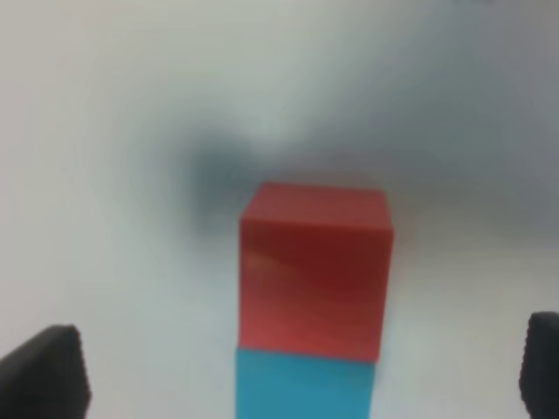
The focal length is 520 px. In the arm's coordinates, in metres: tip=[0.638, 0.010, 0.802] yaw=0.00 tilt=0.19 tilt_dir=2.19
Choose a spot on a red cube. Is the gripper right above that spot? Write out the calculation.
Red cube: pixel (316, 262)
Spot straight below the gripper: (305, 293)
Offset right in the image ≈ 0.003 m
Offset up in the image ≈ 0.010 m
Image right, in the arm's axes = (cos(yaw), sin(yaw)) = (cos(0.00), sin(0.00)) = (1.000, 0.000)
Image up, in the arm's axes = (-sin(yaw), cos(yaw)) = (0.000, 1.000)
Move = offset right · image right + offset up · image up = 0.003 · (1.000, 0.000) + 0.010 · (0.000, 1.000) = (0.003, 0.010) m
New position = tip + move = (0.638, 0.010) + (0.003, 0.010) = (0.641, 0.020) m
Length of the move = √(0.003² + 0.010²) = 0.010 m
Lined up (within 0.02 m)? 0.010 < 0.02, so yes
